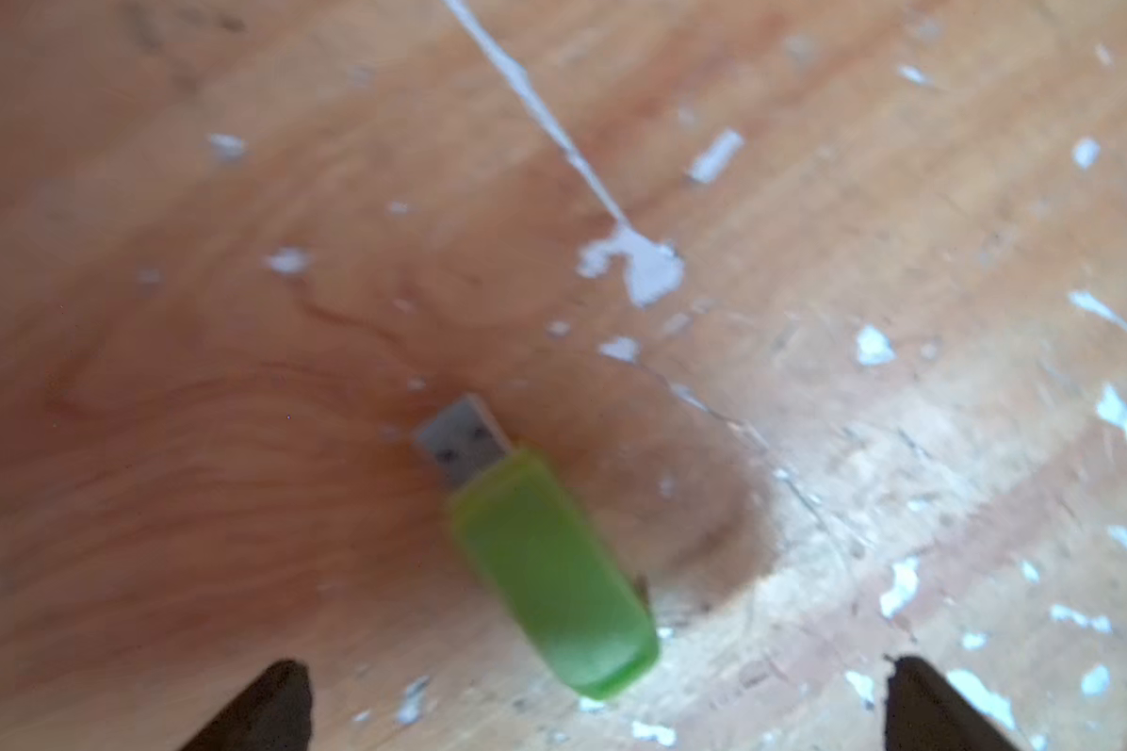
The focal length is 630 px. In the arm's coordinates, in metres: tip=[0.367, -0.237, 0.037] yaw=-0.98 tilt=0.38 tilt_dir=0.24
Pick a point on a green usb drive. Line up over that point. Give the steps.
Green usb drive: at (545, 570)
Spot straight below the gripper: (596, 675)
Error right in the image: about -0.007 m
Error up in the image: about 0.016 m
Image right, in the arm's axes = (cos(yaw), sin(yaw)) = (cos(-0.98), sin(-0.98)) = (0.557, -0.830)
Image up, in the arm's axes = (-sin(yaw), cos(yaw)) = (0.830, 0.557)
Move = error right * image right + error up * image up = -0.007 * (0.557, -0.830) + 0.016 * (0.830, 0.557) = (0.009, 0.015) m
Goal = tip + move = (0.367, -0.237) + (0.009, 0.015) = (0.376, -0.222) m
Distance to move = sqrt(0.009^2 + 0.015^2) = 0.017 m
Lined up to begin with (within 0.02 m)? 0.017 < 0.02, so yes
